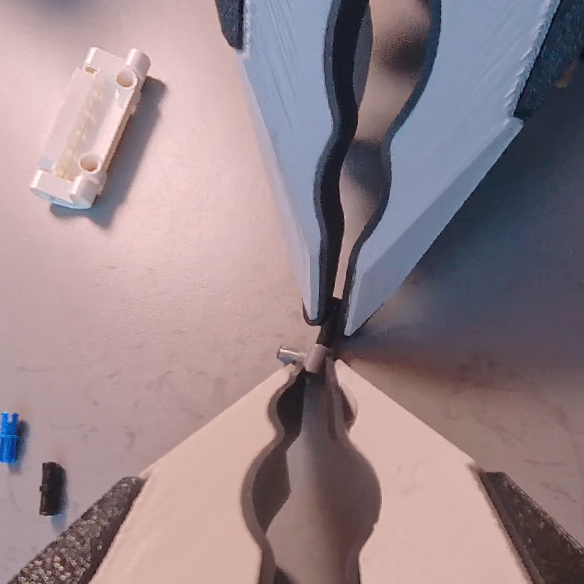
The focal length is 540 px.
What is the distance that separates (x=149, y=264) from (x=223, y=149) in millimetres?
46

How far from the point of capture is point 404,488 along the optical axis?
88 millimetres

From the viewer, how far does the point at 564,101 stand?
0.556 feet

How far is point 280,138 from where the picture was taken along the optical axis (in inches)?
5.30

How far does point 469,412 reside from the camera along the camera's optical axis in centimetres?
13.7

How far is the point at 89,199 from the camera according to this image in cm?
19.9

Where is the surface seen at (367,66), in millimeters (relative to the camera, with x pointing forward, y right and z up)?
(186, 24, 64)

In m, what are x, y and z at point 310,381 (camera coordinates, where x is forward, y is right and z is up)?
(0.154, 0.006, -0.027)

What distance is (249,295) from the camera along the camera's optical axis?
0.172 metres

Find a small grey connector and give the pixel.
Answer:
(309, 357)

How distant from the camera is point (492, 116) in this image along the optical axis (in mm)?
118

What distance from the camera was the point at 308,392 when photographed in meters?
0.152
